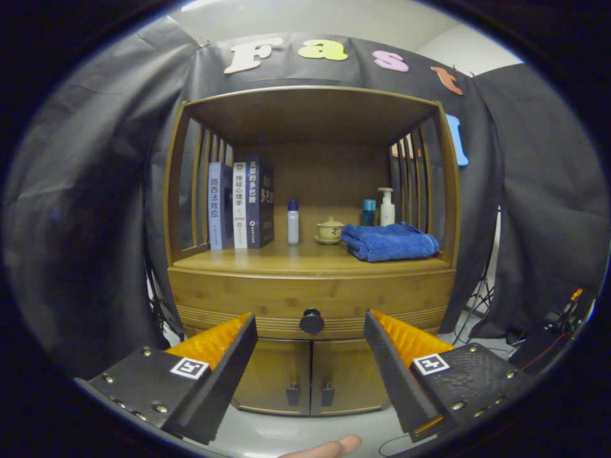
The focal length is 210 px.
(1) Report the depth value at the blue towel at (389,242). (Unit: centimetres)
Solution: Roughly 36.5 centimetres.
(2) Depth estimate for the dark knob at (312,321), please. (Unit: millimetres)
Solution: Roughly 291 millimetres.
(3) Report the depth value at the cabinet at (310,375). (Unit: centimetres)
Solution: Roughly 34.3 centimetres.
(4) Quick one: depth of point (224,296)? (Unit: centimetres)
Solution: Roughly 32.0 centimetres.
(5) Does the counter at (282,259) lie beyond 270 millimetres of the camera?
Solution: Yes.
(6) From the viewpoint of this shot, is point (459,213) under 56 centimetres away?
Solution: Yes.
